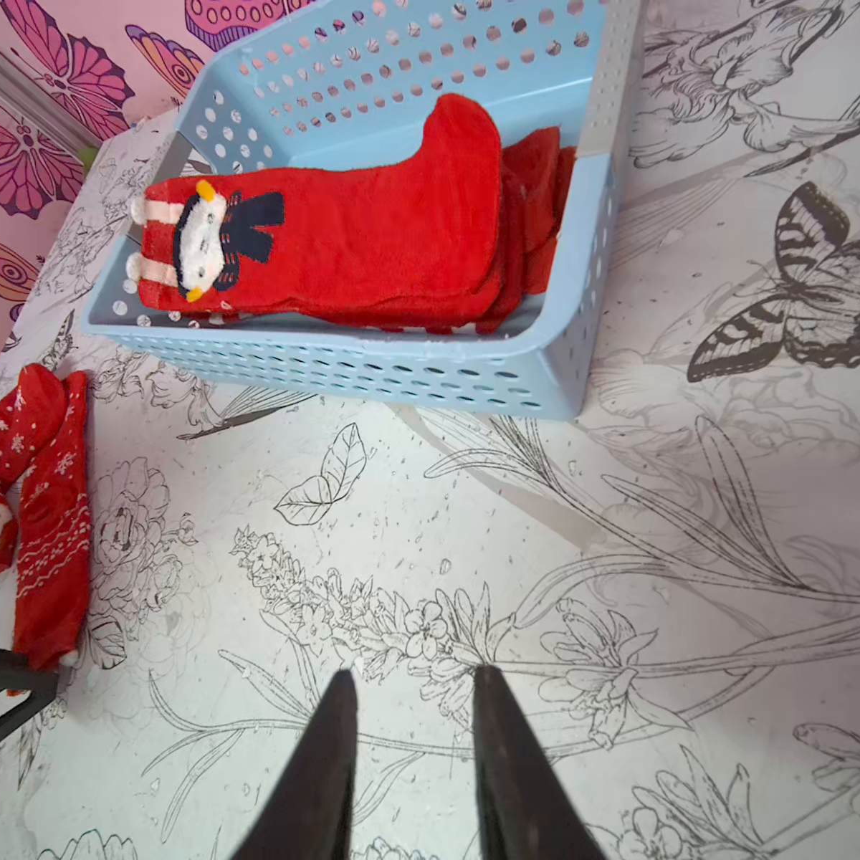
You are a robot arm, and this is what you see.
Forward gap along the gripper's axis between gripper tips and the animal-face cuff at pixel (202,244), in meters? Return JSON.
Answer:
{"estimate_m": 0.252}
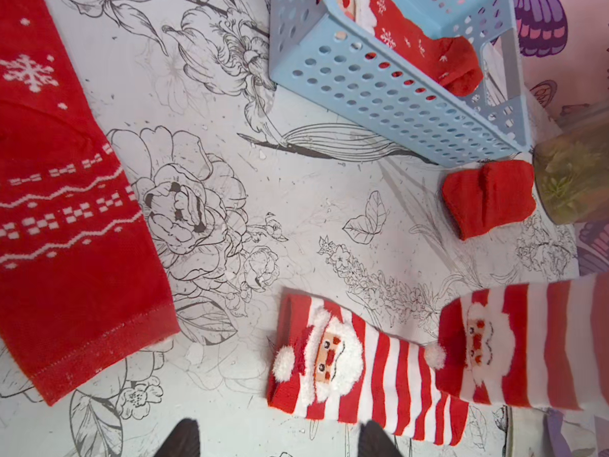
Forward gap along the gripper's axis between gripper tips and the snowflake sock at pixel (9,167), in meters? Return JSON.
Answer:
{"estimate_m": 0.106}
